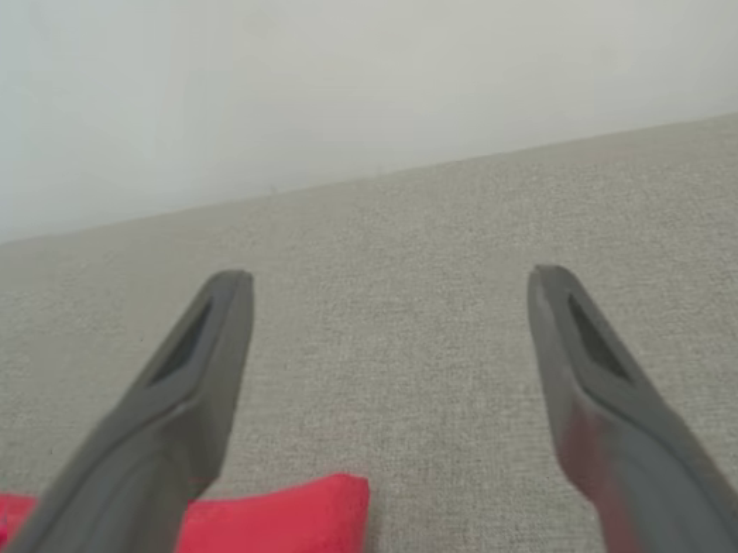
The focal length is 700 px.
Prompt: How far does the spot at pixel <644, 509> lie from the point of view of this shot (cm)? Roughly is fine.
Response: 7 cm

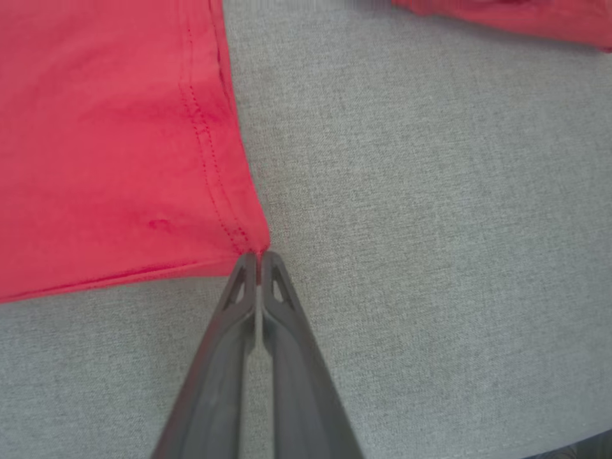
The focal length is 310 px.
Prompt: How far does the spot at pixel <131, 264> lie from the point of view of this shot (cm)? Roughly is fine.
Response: 13 cm

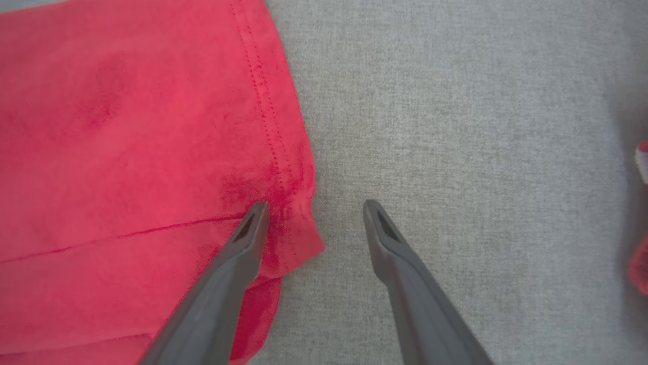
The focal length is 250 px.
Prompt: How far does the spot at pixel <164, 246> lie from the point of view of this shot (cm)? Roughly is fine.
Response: 11 cm

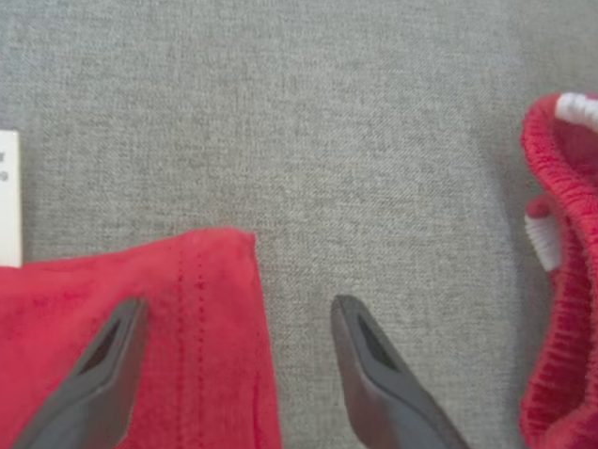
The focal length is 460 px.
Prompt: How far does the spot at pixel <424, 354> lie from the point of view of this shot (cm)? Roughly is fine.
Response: 12 cm

